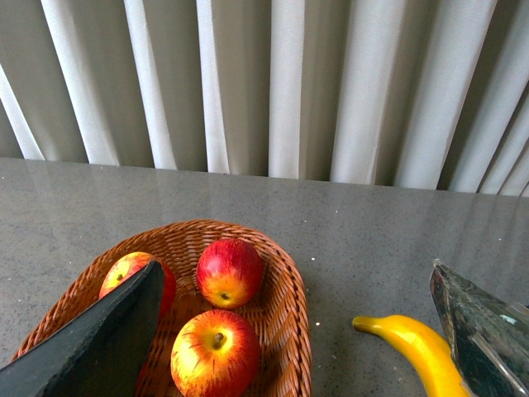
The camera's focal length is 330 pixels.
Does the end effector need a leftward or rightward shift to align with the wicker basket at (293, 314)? Right.
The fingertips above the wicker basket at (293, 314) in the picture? Yes.
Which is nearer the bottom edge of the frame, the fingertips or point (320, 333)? Point (320, 333).
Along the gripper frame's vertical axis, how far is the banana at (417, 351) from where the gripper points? 21.7 cm down.
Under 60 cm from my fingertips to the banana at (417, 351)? Yes.
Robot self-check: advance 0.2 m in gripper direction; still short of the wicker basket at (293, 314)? No.
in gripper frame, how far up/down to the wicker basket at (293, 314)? 16.6 cm down.
